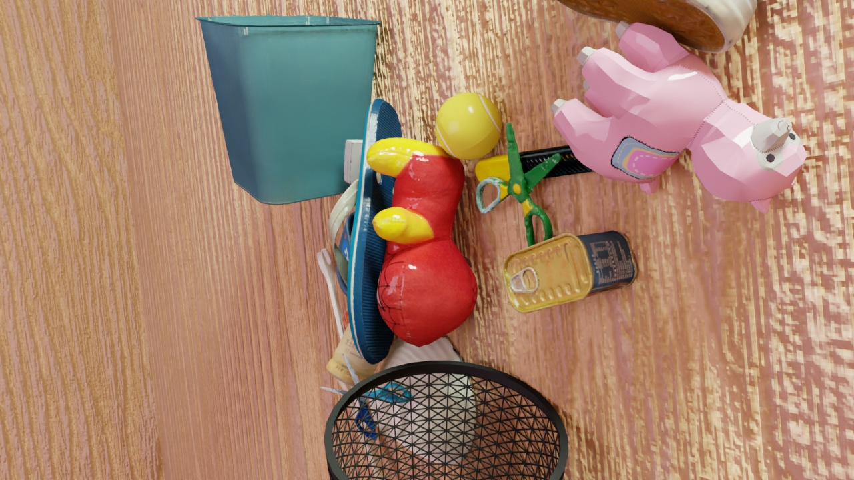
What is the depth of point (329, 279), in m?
0.88
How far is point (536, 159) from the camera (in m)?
0.54
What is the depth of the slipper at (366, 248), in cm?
67.5
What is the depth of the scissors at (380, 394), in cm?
69.8
